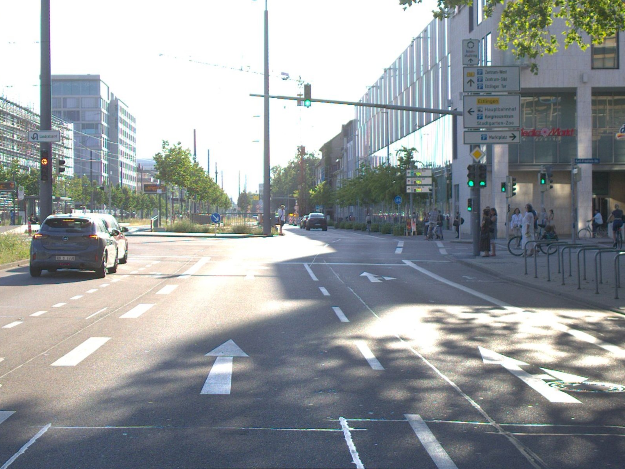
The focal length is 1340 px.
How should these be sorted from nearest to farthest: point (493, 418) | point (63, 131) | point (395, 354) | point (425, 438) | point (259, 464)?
point (259, 464), point (425, 438), point (493, 418), point (395, 354), point (63, 131)

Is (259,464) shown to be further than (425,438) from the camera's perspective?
No

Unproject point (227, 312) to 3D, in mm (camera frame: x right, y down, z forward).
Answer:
(-1319, 1205, 20896)

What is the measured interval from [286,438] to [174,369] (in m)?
4.01

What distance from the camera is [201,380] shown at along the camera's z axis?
12.4m

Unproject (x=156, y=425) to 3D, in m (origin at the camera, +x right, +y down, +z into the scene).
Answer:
(-1.14, 1.38, 9.75)

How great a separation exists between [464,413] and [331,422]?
121cm

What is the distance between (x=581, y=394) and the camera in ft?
39.8

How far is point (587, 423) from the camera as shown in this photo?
10.4 m

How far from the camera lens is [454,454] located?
348 inches

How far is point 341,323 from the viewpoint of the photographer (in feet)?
63.1

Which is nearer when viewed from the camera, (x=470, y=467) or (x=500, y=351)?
(x=470, y=467)

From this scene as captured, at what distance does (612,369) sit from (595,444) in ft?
17.6

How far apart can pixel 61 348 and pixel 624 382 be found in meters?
6.21

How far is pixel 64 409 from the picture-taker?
10515 millimetres

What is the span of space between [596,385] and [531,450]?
3.92m

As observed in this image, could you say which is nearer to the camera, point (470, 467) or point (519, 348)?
point (470, 467)

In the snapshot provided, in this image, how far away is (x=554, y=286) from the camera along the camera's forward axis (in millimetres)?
30121

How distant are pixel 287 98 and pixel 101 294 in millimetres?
23793

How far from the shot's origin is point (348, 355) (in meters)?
14.9

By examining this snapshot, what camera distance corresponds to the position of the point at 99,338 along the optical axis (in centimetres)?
1626

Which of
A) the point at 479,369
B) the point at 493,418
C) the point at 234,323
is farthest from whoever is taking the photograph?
the point at 234,323

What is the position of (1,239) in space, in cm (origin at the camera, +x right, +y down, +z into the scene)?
(-909, 14, 3890)
